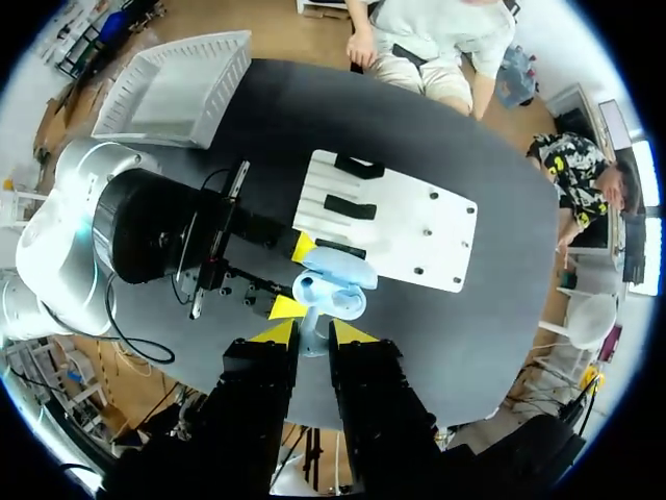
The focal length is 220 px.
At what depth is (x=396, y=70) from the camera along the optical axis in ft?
1.69

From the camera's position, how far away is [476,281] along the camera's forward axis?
1.064ft

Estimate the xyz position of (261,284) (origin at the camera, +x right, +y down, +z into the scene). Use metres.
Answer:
(-0.042, 0.030, 0.151)

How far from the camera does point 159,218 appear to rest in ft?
0.35

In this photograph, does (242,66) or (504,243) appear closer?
(242,66)

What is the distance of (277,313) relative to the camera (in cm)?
14.7

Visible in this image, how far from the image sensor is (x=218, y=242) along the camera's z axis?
0.15 meters

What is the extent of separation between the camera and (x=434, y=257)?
31.6 cm

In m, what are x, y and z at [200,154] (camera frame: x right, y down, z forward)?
(-0.207, -0.152, 0.315)

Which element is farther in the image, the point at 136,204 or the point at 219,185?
the point at 219,185

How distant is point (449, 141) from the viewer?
0.32 metres

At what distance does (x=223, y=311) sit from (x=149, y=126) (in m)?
0.41

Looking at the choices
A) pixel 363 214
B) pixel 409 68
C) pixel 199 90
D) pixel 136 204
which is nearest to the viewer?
pixel 136 204

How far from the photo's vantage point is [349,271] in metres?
0.13

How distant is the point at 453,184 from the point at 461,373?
375 millimetres

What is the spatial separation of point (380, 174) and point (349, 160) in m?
0.05

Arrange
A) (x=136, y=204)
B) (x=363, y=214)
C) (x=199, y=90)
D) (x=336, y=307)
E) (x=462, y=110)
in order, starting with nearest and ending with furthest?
(x=136, y=204) < (x=336, y=307) < (x=363, y=214) < (x=199, y=90) < (x=462, y=110)

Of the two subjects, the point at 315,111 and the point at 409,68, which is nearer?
the point at 315,111

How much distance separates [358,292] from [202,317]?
0.980 ft

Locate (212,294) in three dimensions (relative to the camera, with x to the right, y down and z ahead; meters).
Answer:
(-0.174, 0.082, 0.318)

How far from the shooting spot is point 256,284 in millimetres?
150

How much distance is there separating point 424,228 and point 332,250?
0.24 meters

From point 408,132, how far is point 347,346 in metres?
0.36
